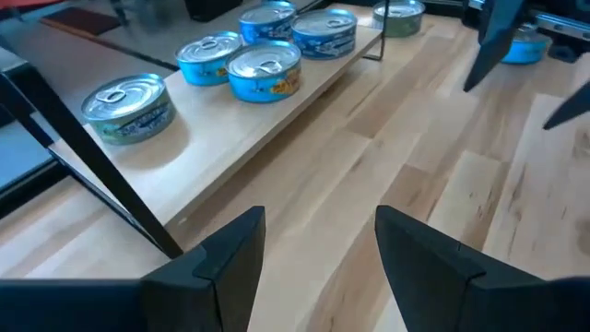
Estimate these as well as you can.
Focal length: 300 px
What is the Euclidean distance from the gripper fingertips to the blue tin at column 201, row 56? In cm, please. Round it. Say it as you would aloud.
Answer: thirty-two centimetres
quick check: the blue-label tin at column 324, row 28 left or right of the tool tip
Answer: right
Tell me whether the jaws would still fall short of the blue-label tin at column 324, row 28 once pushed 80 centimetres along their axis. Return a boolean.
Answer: false
